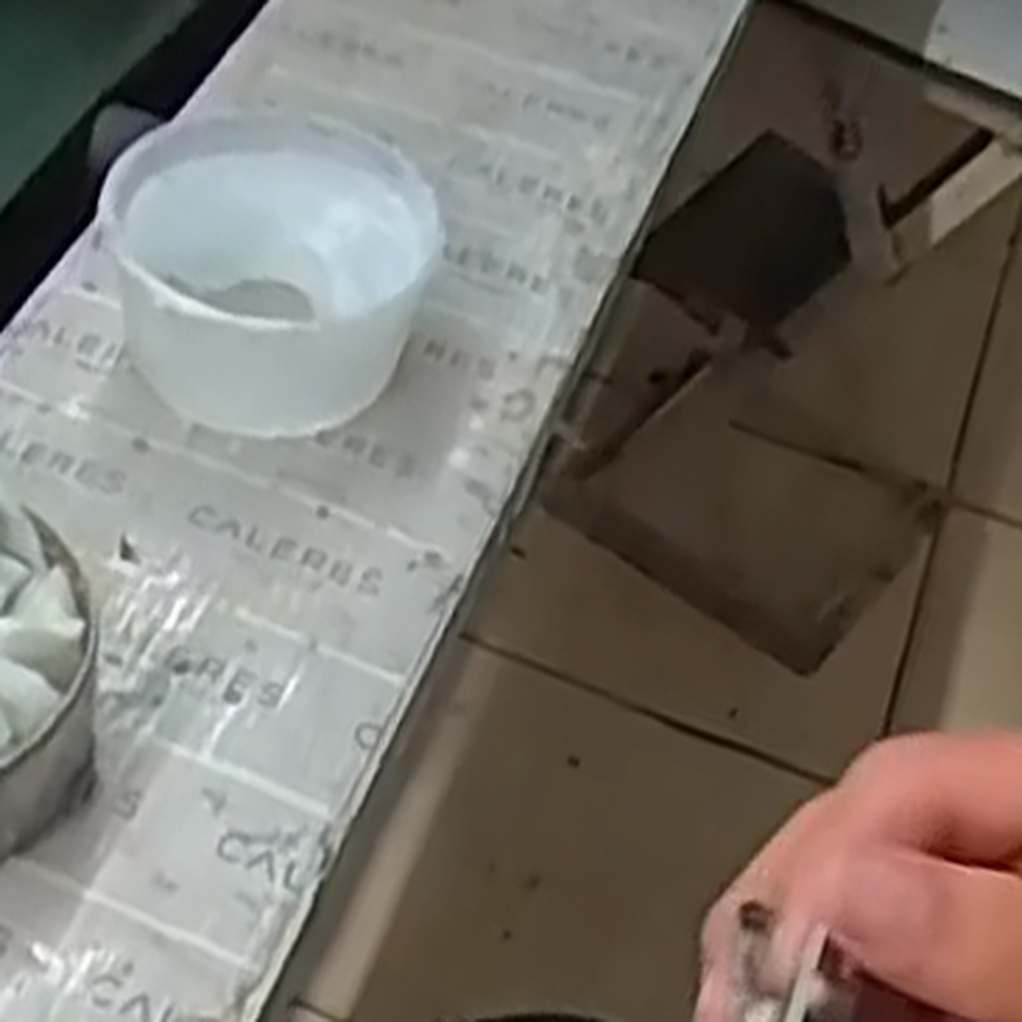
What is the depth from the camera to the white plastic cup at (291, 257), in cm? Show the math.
Opposite edges: (101, 239), (444, 239)
Physical span across the line of sight: about 12.4 cm
Apparent span = 444 - 101 = 343 px
Focal length: about 1820 px
Depth = focal length * physical span / apparent span = 1820 * 12.4 / 343 = 65.8 cm
